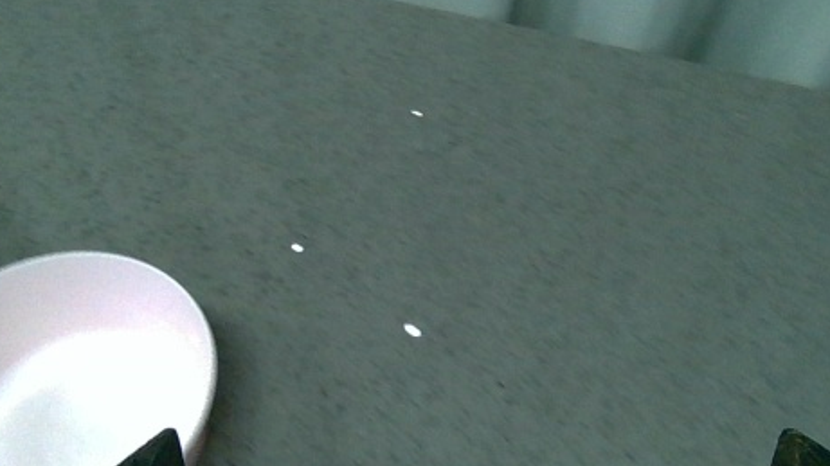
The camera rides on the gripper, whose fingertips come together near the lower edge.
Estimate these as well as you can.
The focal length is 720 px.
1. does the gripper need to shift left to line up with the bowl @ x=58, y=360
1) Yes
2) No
1) Yes
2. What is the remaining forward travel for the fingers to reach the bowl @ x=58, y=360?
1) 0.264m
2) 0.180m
2) 0.180m
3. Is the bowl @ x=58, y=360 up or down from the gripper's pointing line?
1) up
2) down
2) down
